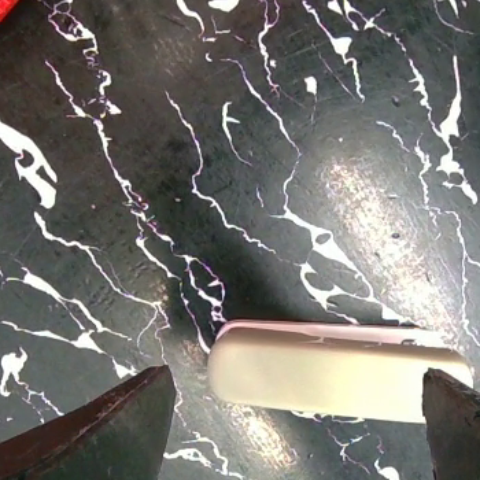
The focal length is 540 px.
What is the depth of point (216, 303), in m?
0.24
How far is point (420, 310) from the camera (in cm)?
25.5
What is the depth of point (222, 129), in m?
0.23
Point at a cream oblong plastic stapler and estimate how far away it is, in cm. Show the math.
Pixel: (361, 372)
Opposite edges: (210, 357), (472, 381)
Size in the image = √((472 − 210)² + (381 − 357)²) = 263 px
Physical size ≈ 10.2 cm
Distance from the camera = focal length × physical size ÷ size in the image = 540 × 10.2 ÷ 263 = 20.9 cm
